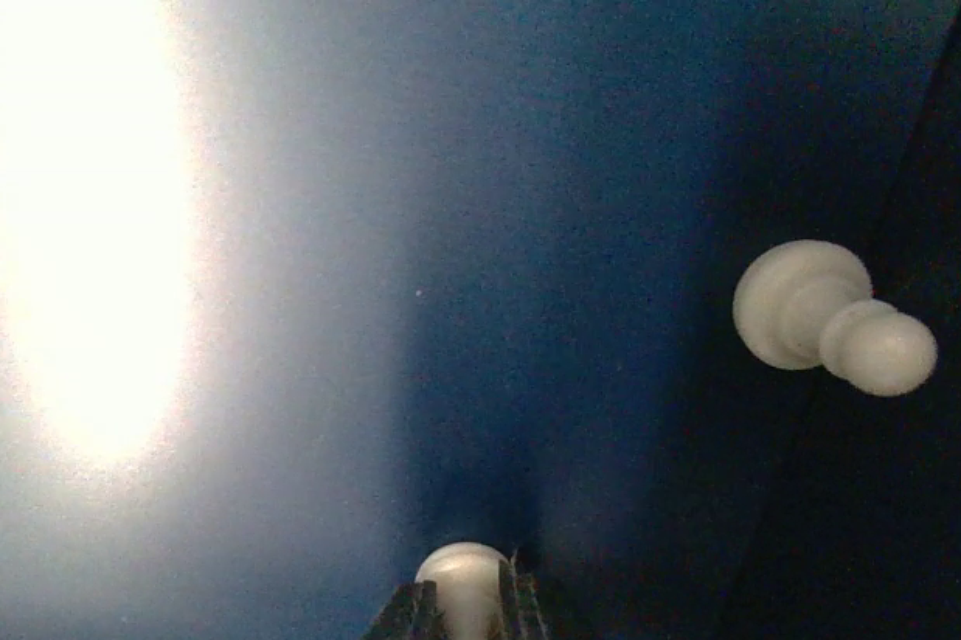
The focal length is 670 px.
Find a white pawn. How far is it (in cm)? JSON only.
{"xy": [811, 317], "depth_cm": 7.3}
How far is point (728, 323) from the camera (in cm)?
8.5
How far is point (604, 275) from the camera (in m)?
0.08
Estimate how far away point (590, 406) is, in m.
0.09
